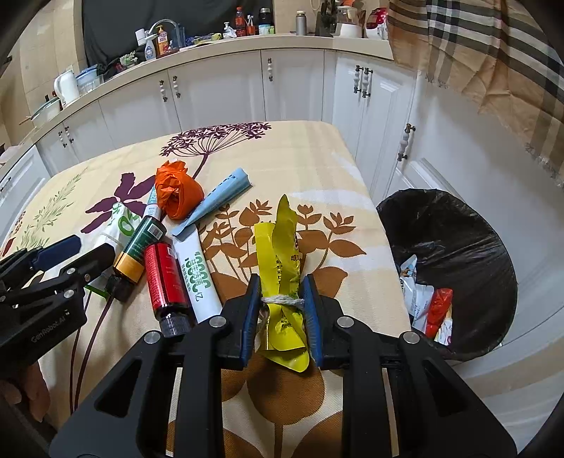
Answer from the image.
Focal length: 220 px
Please report the distance between the lens and pixel (x=197, y=194). A rough figure will do. Say it as you would aloud.
=> Seventeen centimetres
Please report the distance between the lens and pixel (x=348, y=72). A rough figure will do. Say it as you would aloud.
=> Seventy centimetres
Please report the distance between the lens and pixel (x=199, y=205). A rough figure will do. Say it as you would aloud.
=> Seventeen centimetres
